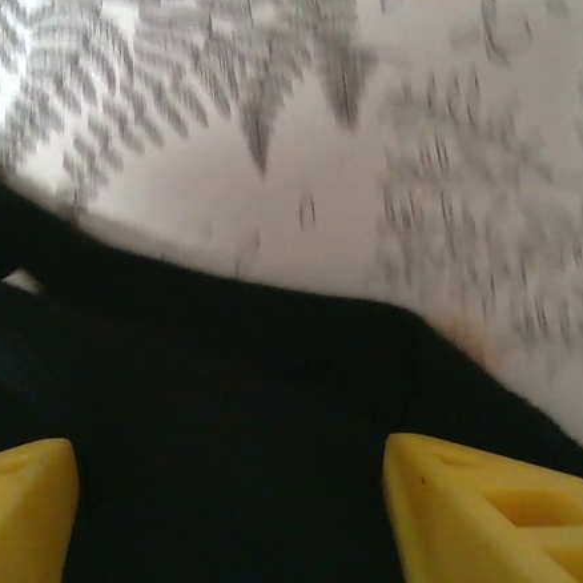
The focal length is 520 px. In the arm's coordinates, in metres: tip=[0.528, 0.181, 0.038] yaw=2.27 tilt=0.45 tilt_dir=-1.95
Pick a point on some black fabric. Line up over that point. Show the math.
Black fabric: at (226, 410)
Going straight down, the gripper lands at: (232, 456)
Gap right in the image ≈ -0.002 m
Gap up in the image ≈ 0.007 m
Image right, in the arm's axes = (cos(yaw), sin(yaw)) = (cos(2.27), sin(2.27)) = (-0.644, 0.765)
Image up, in the arm's axes = (-sin(yaw), cos(yaw)) = (-0.765, -0.644)
Move = gap right × image right + gap up × image up = -0.002 × (-0.644, 0.765) + 0.007 × (-0.765, -0.644) = (-0.004, -0.006) m
Goal = tip + move = (0.528, 0.181) + (-0.004, -0.006) = (0.524, 0.175) m
Distance to move = √((-0.004)² + (-0.006)²) = 0.007 m
Lined up before moving (within 0.02 m)? 0.007 < 0.02, so yes
